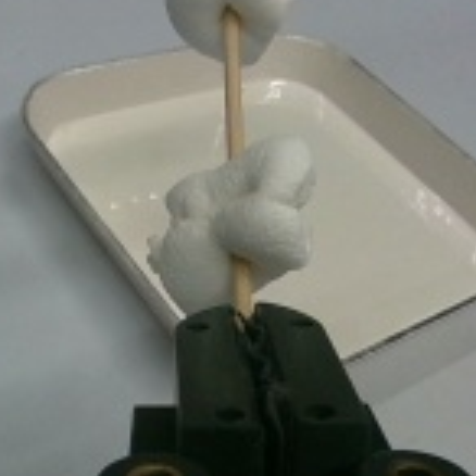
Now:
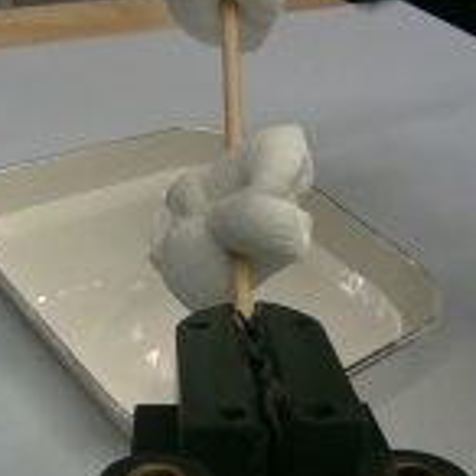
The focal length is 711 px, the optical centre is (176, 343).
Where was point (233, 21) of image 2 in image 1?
moved
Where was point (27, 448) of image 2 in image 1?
[92, 372]
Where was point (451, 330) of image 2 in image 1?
out of view
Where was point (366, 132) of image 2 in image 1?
[473, 50]
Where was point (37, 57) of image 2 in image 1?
out of view
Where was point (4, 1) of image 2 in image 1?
out of view
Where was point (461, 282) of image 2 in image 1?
out of view
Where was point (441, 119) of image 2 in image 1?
out of view
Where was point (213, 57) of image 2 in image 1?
out of view
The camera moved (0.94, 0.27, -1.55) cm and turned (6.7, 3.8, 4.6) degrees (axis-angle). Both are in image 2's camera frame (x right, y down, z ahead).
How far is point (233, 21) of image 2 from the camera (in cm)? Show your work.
Same point in image 1: it moved, so can't triangulate
Depth by eye ~ 16.8 cm
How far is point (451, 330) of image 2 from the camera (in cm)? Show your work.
Same point in image 1: out of view, so can't triangulate
Depth by eye ~ 29.1 cm
